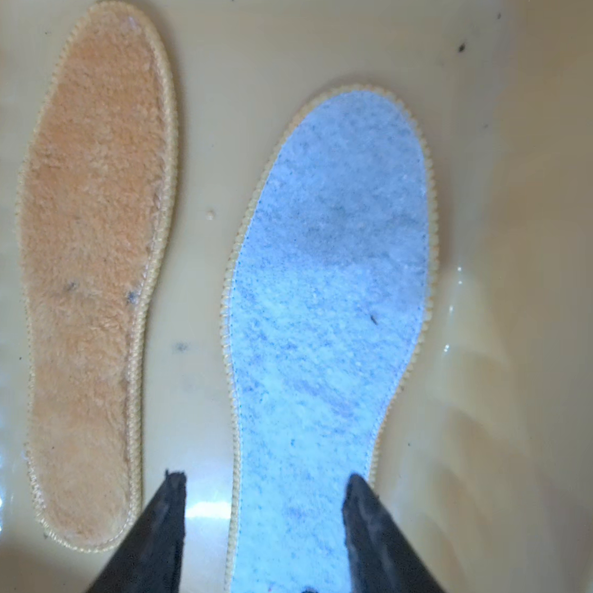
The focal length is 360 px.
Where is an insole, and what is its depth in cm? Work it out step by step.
Pixel: (330, 275)
Edges: (224, 335), (412, 356)
Size in pixels = √((412 - 224)² + (356 - 335)²) = 189 px
Physical size ≈ 7.6 cm
Distance from the camera = focal length × physical size / size in pixels = 360 × 7.6 / 189 = 14.5 cm
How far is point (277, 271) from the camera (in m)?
0.146
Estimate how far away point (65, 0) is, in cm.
15.6
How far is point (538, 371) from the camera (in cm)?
9.9
